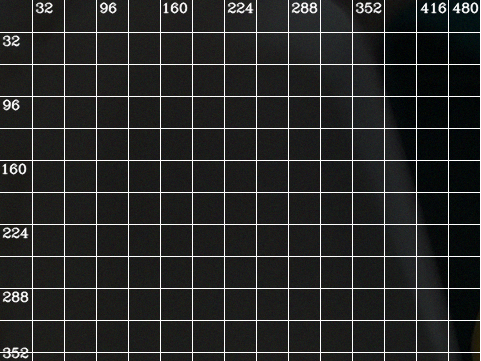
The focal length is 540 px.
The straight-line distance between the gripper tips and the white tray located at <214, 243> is 0.194 m.
